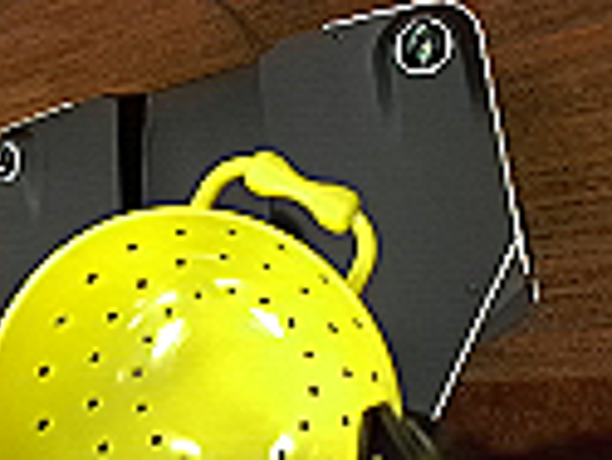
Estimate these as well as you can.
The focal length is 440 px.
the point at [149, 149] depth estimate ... 58.2 cm
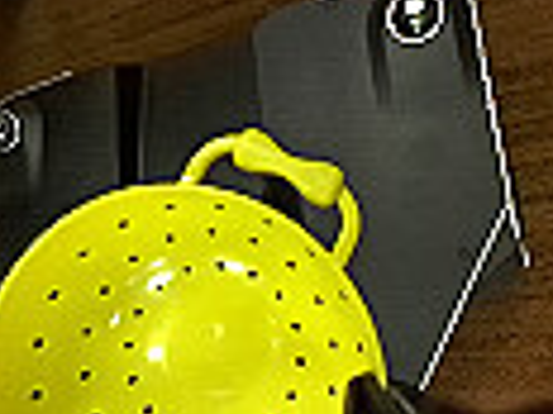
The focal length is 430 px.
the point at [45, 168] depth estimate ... 59.1 cm
